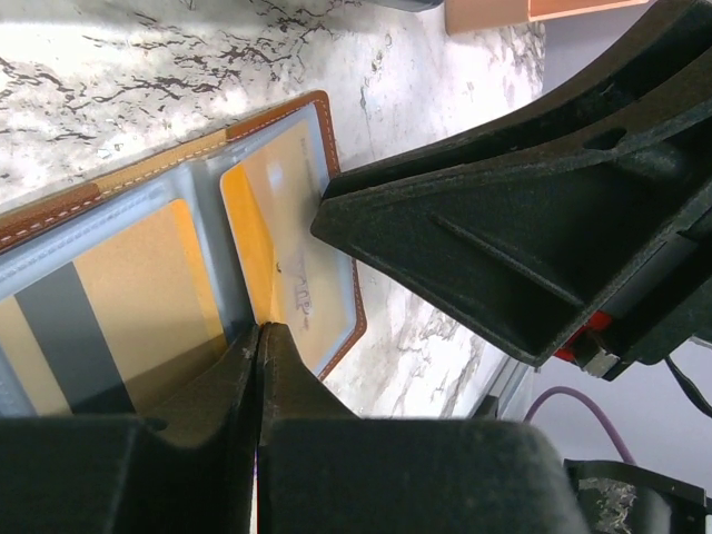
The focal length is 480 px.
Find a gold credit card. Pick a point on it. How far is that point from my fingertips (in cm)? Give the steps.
Where the fingertips would meet: at (262, 333), depth ≈ 14.9 cm
Gold credit card: at (109, 330), depth ≈ 10.4 cm
Forward = object depth - fingertip depth = 10.4 - 14.9 = -4.5 cm
Right of the fingertips ≈ -3.1 cm
Down from the fingertips ≈ -0.6 cm
Distance = √(forward² + right² + down²) = √((-4.5)² + (-3.1)² + (-0.6)²) = 5.5 cm
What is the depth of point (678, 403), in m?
0.553
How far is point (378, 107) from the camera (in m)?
0.214
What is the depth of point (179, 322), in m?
0.121
